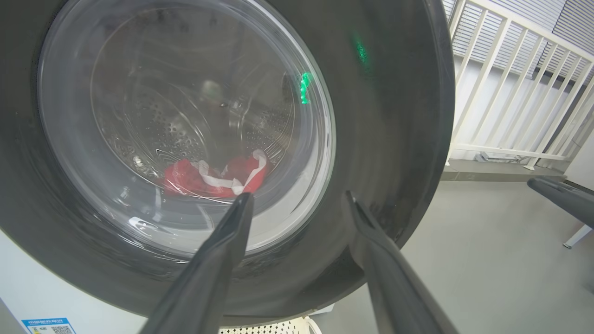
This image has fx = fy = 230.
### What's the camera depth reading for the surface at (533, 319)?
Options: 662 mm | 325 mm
662 mm

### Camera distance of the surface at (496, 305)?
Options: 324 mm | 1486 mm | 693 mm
693 mm

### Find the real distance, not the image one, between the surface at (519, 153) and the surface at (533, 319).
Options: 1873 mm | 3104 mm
1873 mm

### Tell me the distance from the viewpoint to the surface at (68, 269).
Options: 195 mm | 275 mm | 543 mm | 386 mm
275 mm

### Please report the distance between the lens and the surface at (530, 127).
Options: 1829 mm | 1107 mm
1829 mm

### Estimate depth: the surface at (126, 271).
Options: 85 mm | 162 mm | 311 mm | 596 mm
311 mm

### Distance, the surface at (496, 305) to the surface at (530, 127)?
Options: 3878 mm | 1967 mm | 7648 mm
1967 mm

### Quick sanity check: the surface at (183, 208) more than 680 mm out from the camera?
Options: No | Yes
No

